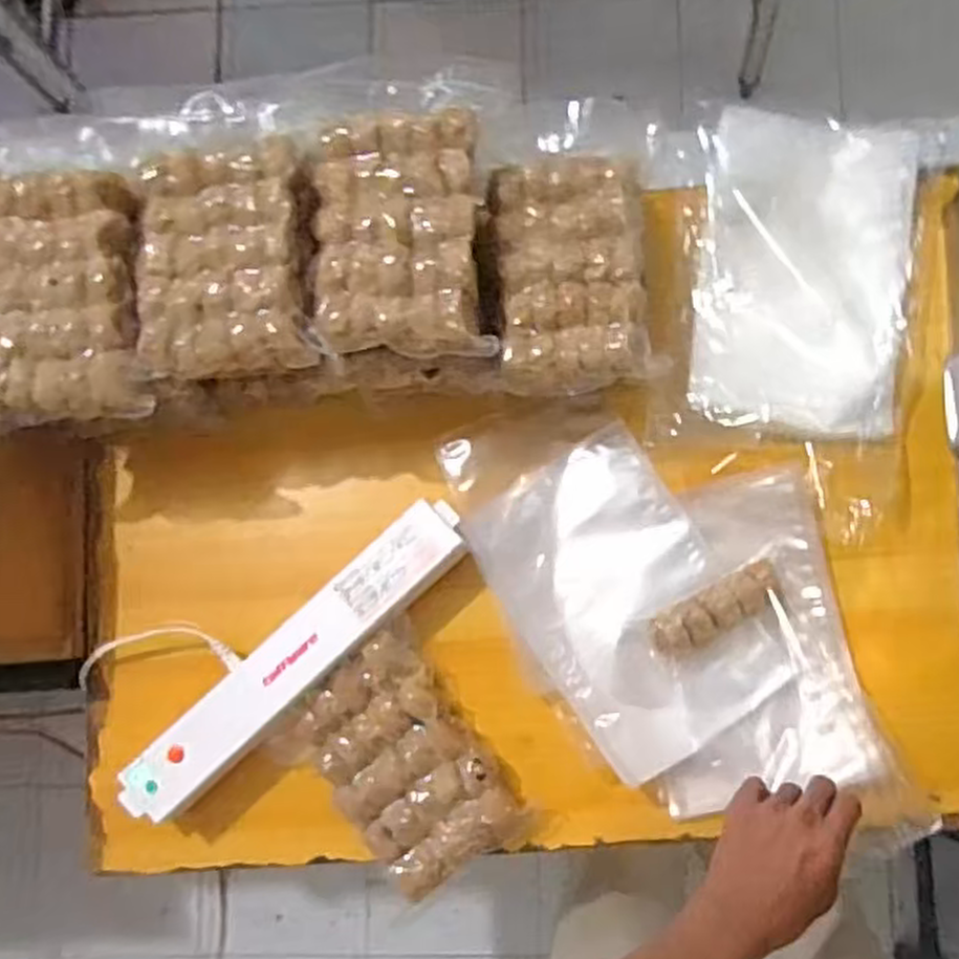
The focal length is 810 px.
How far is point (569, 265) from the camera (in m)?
0.635
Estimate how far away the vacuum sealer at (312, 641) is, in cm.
68.7
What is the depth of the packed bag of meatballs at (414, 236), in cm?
61.5
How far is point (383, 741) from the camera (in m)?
0.667
